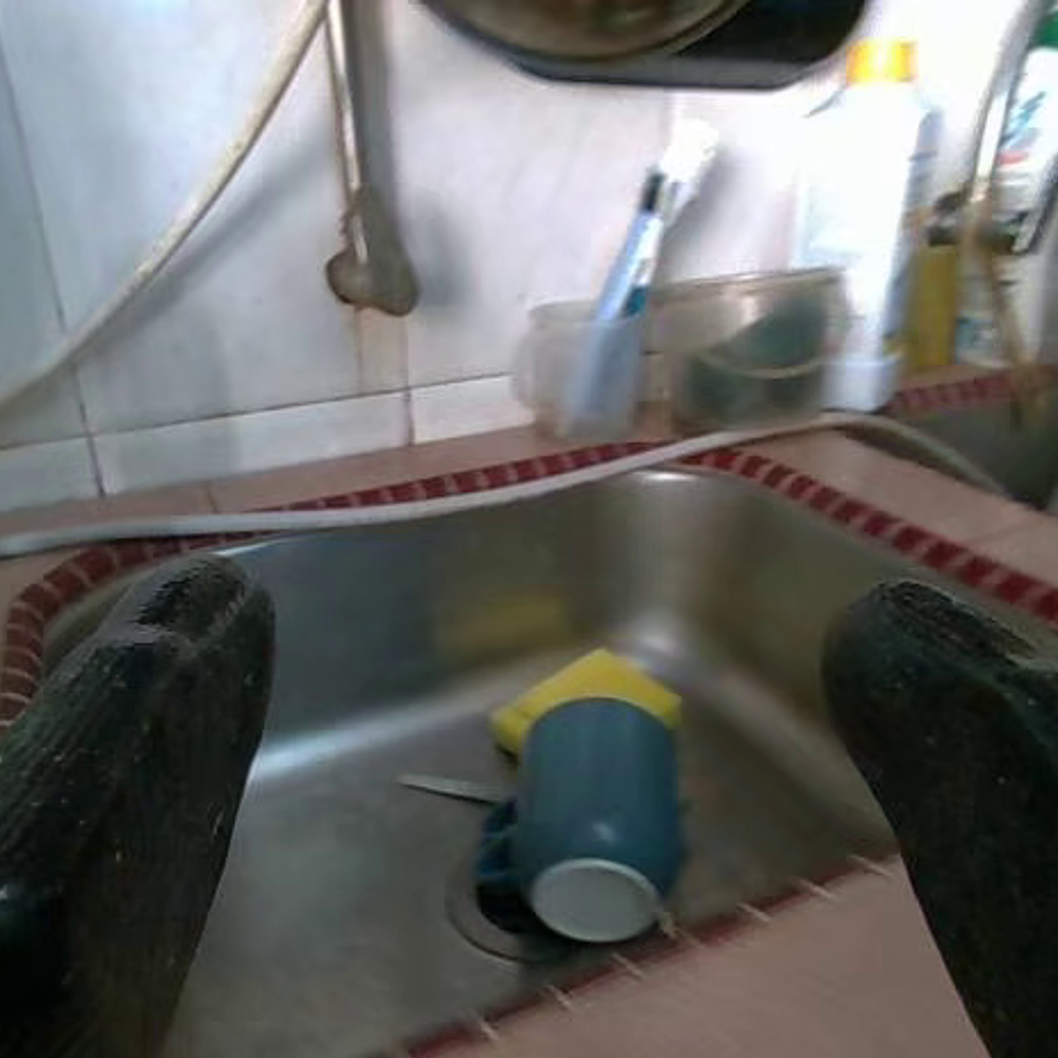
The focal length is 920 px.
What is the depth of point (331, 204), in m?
0.526
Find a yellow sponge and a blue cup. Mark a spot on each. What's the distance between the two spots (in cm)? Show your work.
Yellow sponge: pixel (600, 673), depth ~ 57.4 cm
Blue cup: pixel (589, 849), depth ~ 40.5 cm
Offset in the image plane ~ 5.9 cm
Depth offset = 57.4 - 40.5 = 16.9 cm
Total distance = sqrt(offset in the image plane**2 + depth offset**2) = sqrt(5.9**2 + 16.9**2) = 17.9 cm
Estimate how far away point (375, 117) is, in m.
0.520
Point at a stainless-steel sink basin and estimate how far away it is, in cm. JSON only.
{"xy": [712, 580], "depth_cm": 57.2}
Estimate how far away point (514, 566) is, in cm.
55.8
